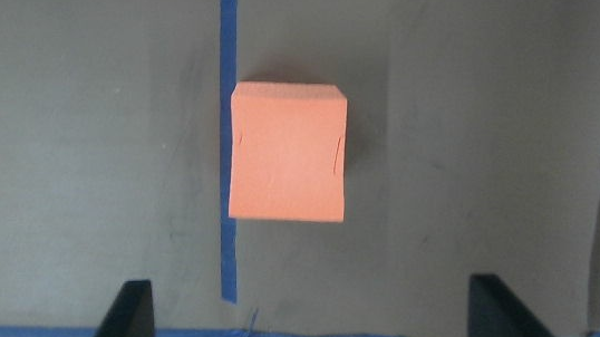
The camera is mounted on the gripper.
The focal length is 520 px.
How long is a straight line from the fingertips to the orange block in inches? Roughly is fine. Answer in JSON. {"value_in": 4}
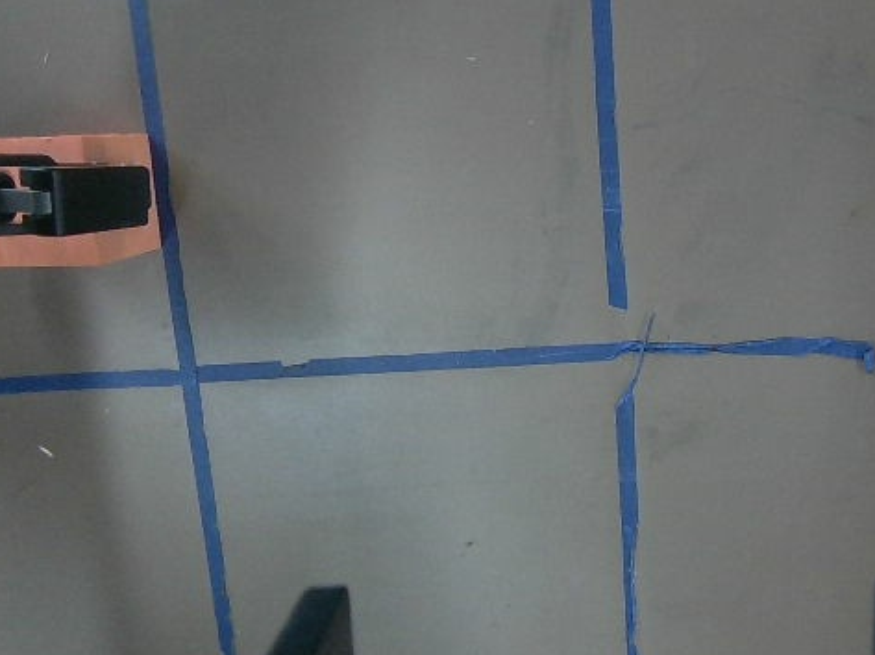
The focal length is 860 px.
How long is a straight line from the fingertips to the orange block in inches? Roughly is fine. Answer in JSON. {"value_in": 14}
